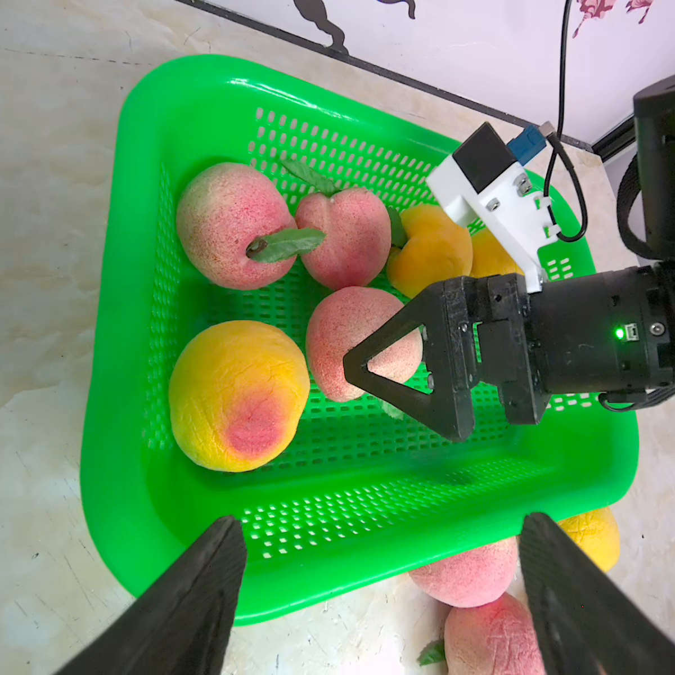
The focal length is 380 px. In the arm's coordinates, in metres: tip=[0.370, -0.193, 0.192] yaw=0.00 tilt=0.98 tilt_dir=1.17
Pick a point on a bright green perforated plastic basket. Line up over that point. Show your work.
Bright green perforated plastic basket: pixel (108, 374)
Going straight down, the gripper lands at: (256, 518)
Error right in the picture ~ -0.073 m
Error up in the picture ~ 0.050 m
Picture right, in the arm's axes = (cos(yaw), sin(yaw)) = (cos(0.00), sin(0.00)) = (1.000, 0.000)
Picture up, in the arm's axes = (-sin(yaw), cos(yaw)) = (0.000, 1.000)
Move = error right * picture right + error up * picture up = -0.073 * (1.000, 0.000) + 0.050 * (0.000, 1.000) = (-0.073, 0.050) m
Target = tip + move = (0.370, -0.193) + (-0.073, 0.050) = (0.297, -0.143) m
Length of the move = sqrt((-0.073)**2 + 0.050**2) = 0.088 m
Lined up already (within 0.02 m)? 0.088 >= 0.02, so no
